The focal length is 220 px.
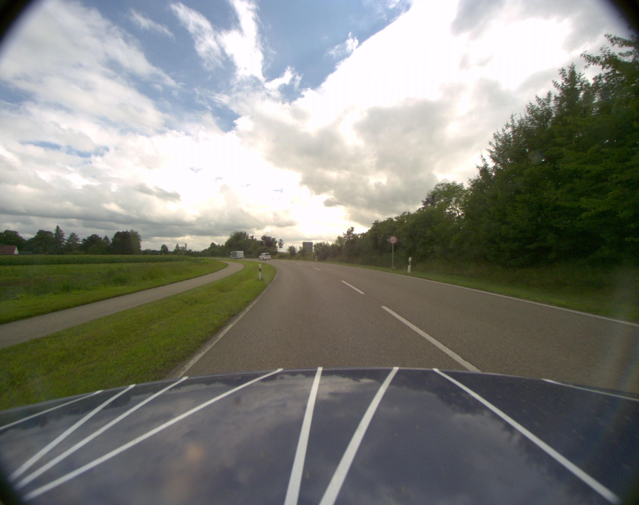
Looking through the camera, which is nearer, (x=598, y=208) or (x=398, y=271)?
(x=598, y=208)

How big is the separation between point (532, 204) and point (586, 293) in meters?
3.81

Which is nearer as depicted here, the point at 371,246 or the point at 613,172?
the point at 613,172

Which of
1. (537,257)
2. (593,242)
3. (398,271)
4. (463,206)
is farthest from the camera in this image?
(398,271)

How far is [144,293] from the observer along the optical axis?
37.6 ft

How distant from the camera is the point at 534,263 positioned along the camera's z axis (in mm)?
10515

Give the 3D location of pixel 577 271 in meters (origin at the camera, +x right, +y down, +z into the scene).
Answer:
(10.16, 0.65, 8.87)

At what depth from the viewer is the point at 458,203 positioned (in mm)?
15437

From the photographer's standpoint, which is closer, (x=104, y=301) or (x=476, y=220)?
(x=104, y=301)

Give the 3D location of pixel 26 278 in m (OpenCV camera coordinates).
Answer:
(-28.69, 2.27, 21.89)

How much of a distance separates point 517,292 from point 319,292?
24.7 ft

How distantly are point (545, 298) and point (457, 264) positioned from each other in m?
7.46

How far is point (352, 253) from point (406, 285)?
2123 centimetres

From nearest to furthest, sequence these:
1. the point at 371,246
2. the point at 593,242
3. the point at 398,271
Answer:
the point at 593,242 < the point at 398,271 < the point at 371,246

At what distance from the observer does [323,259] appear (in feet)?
141

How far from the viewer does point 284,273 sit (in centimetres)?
1972

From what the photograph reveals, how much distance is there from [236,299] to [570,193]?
42.9ft

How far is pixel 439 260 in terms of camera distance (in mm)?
17438

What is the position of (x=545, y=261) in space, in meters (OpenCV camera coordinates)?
(10.38, 0.29, 10.36)

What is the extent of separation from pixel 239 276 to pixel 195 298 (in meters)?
8.70

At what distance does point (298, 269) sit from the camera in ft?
76.7

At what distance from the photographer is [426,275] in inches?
577

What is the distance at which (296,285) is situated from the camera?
462 inches
